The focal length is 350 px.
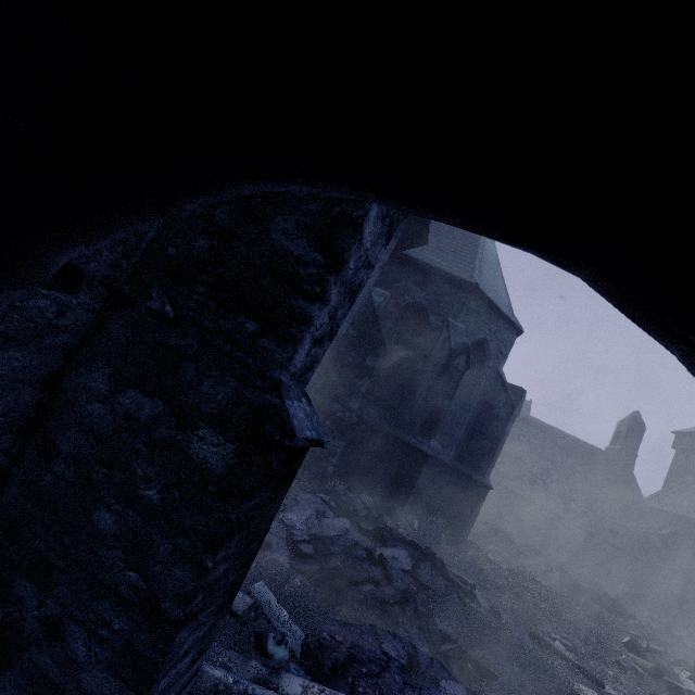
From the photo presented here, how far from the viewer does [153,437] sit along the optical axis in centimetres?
177

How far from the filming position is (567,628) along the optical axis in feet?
27.0

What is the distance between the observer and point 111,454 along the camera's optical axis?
70.1 inches

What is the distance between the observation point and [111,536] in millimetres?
1675

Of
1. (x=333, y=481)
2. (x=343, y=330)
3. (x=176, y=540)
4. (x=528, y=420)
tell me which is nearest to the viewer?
(x=176, y=540)

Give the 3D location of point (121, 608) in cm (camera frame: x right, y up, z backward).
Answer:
(-103, -119, -159)

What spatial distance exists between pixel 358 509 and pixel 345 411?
2178mm

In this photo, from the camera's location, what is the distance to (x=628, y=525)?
72.0 ft

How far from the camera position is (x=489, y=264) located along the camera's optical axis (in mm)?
12641

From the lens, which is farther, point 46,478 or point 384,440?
point 384,440

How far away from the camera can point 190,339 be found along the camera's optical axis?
188 cm

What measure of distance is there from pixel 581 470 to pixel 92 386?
101ft

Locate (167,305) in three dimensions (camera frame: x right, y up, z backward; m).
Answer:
(-1.01, 0.24, -1.95)

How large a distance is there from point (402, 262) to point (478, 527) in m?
12.6

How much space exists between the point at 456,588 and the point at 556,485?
21258 millimetres

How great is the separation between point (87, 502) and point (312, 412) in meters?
1.22

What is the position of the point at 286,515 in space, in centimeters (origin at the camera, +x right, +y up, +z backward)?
(-104, -284, -589)

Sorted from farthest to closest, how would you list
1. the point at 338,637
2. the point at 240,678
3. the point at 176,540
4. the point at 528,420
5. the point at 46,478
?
the point at 528,420
the point at 338,637
the point at 240,678
the point at 46,478
the point at 176,540

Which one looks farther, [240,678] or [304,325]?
[240,678]

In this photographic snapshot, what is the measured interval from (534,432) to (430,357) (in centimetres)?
2174

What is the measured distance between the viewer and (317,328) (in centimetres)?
202

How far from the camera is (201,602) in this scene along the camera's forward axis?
5.31 ft
